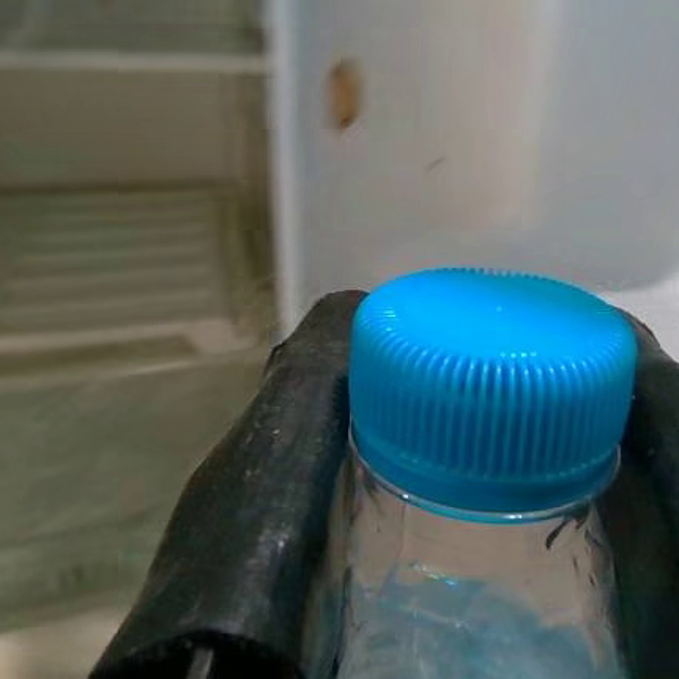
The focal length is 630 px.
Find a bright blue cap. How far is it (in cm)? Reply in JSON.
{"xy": [492, 377], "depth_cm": 5.8}
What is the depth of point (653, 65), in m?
0.16
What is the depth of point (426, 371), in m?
0.06
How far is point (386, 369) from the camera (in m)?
0.06
